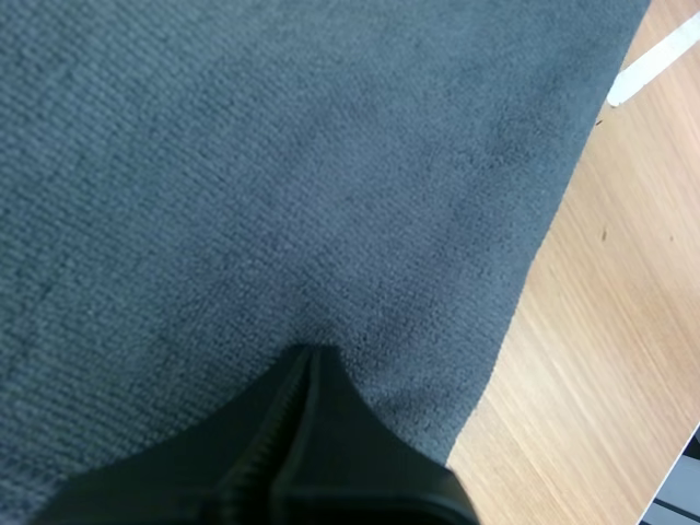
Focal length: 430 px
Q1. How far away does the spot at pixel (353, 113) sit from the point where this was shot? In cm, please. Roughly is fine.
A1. 12 centimeters

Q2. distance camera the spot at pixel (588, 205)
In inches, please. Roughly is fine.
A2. 6 inches

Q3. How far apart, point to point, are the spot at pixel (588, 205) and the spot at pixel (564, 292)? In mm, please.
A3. 35 millimeters

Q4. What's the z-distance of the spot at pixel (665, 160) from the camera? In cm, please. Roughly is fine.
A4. 18 centimeters

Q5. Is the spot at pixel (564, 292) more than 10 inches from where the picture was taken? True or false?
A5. false

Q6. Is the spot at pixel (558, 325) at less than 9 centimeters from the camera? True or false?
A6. false

